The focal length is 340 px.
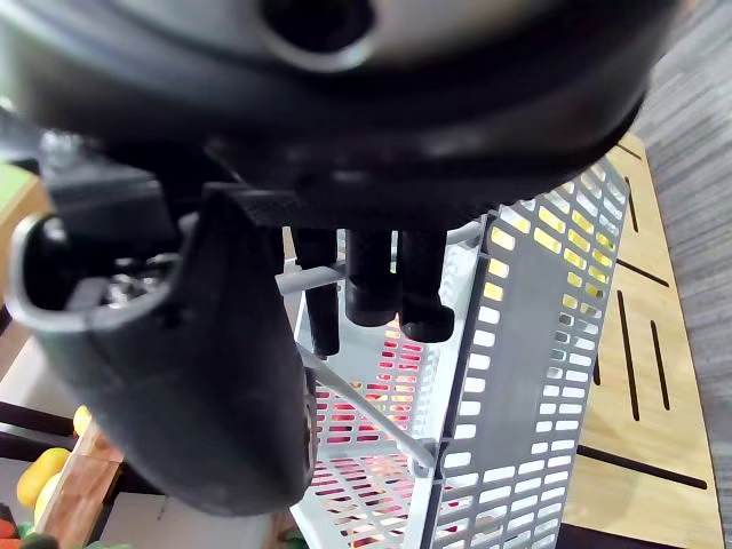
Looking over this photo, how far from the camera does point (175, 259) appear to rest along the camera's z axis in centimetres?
5.6

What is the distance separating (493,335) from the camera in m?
0.184

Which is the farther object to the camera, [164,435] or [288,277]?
[288,277]

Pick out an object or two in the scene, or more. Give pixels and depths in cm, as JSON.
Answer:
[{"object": "basket", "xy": [515, 344], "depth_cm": 19.8}]

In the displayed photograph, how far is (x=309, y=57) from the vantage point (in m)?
0.043

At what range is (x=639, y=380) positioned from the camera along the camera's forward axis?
0.667 meters

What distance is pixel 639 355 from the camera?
2.273 ft

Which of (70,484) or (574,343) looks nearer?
(574,343)

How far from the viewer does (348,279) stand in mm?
120

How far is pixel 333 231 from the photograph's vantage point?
0.384 ft

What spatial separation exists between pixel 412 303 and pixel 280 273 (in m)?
0.048

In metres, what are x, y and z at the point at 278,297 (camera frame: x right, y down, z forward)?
(-0.020, 0.004, 0.075)

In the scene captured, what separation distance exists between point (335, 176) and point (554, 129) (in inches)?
1.41

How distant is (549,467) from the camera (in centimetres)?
22.5

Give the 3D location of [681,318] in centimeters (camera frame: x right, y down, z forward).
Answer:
(69.8, 8.3, 77.6)

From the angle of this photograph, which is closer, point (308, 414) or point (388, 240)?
point (308, 414)

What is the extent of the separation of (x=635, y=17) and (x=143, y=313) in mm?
82

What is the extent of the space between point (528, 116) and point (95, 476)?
696 mm
